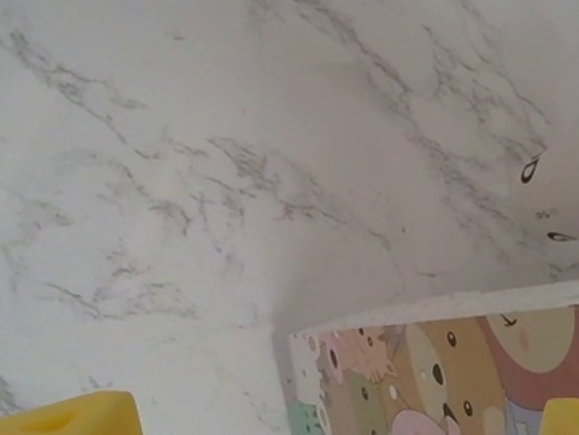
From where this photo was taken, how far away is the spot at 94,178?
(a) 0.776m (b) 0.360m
b
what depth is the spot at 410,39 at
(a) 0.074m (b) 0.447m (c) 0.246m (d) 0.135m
b
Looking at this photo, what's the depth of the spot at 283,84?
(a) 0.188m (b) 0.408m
b
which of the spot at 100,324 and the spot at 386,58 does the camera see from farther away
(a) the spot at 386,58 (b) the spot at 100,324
a
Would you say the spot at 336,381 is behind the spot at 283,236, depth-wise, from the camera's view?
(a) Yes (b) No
b
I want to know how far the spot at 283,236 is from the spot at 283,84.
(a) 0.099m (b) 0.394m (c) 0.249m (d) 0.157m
a
